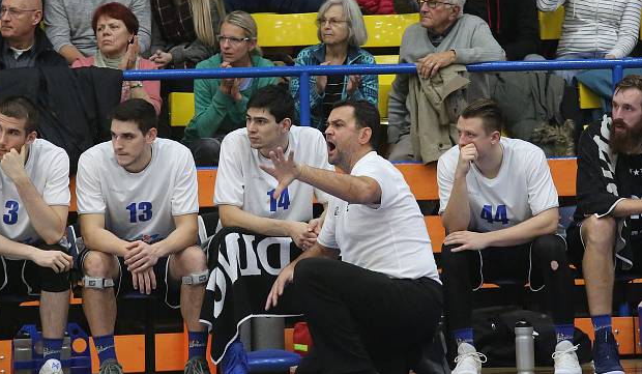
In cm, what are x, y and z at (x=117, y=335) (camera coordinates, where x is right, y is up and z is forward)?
(-115, -83, 1509)

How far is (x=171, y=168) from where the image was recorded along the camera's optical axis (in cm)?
1329

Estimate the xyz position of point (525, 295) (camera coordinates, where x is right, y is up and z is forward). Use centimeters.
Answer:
(110, -59, 1443)

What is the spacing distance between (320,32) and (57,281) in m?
3.86

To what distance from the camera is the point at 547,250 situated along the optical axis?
1284 cm

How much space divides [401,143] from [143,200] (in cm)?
267

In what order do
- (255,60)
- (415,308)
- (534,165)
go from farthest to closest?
(255,60) > (534,165) > (415,308)

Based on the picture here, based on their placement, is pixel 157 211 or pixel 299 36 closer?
pixel 157 211

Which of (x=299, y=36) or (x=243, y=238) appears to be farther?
(x=299, y=36)

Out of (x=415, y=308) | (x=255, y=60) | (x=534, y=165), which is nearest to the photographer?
(x=415, y=308)

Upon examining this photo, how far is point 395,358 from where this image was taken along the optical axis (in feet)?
38.4

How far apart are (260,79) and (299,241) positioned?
294cm

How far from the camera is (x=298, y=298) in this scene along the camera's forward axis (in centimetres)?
1142

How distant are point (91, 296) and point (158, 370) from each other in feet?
8.55

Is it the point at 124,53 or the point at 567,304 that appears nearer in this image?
the point at 567,304

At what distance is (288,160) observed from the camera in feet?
34.5

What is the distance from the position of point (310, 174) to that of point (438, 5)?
5.00m

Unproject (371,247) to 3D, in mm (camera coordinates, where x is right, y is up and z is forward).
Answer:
(219, -262, 11680)

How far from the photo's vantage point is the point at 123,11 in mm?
15359

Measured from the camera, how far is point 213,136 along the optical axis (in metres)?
15.6

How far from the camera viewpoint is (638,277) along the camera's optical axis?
13440mm

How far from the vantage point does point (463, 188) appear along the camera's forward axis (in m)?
13.1

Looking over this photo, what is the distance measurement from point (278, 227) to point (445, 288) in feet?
2.83
